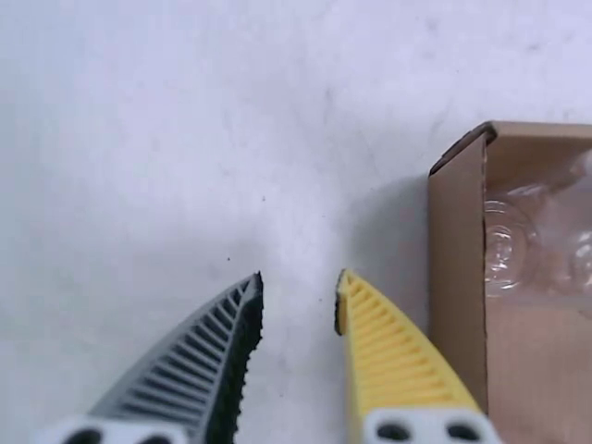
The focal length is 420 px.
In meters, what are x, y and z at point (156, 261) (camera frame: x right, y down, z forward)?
(-0.047, 0.015, 0.151)

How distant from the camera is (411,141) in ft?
0.534

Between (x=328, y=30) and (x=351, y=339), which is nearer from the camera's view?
(x=351, y=339)

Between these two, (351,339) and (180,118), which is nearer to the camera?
(351,339)

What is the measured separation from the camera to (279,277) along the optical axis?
0.502ft

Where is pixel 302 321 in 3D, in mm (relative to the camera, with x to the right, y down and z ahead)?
(5, 37, 152)

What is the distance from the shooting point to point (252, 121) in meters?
0.159

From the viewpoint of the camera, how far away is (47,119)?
6.09 inches

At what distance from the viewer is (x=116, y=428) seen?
7.4 cm

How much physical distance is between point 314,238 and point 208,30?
3.52 inches

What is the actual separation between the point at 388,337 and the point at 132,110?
0.120 metres

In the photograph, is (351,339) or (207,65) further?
(207,65)

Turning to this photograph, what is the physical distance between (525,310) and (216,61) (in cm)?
14.8

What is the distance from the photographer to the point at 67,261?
14.9 cm

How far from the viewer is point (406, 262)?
0.515 ft

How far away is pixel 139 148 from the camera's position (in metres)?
0.155

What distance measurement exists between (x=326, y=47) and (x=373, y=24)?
0.071 ft

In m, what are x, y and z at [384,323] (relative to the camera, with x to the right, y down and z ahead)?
(0.026, 0.028, 0.112)

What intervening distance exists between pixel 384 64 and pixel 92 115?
11.3 cm

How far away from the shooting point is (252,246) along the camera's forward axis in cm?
15.4
